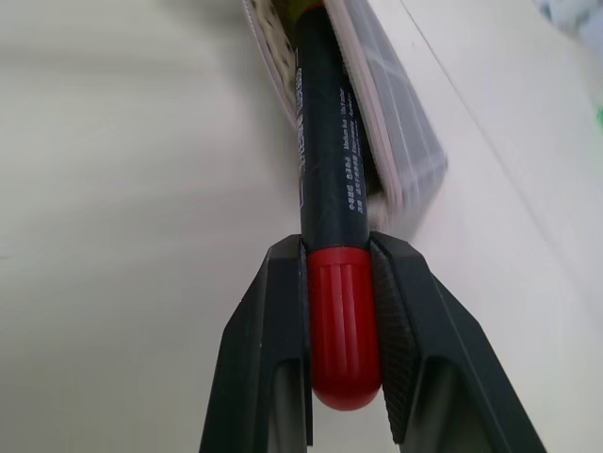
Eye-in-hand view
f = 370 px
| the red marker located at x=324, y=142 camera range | 10.1 cm. |
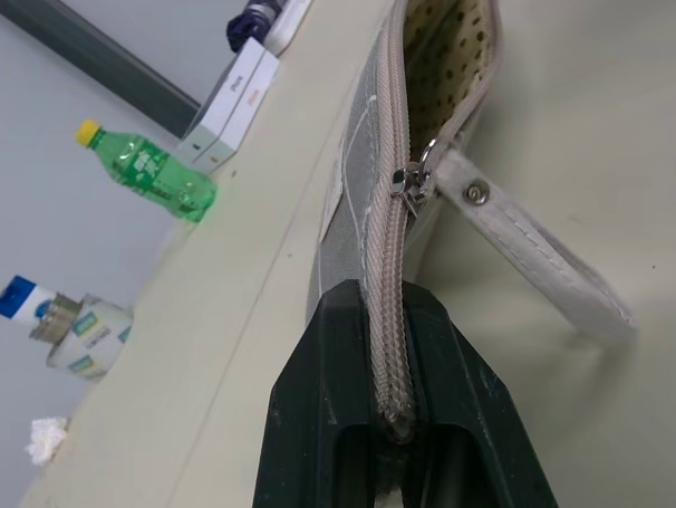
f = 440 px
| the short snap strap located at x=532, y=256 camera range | 8.8 cm. |
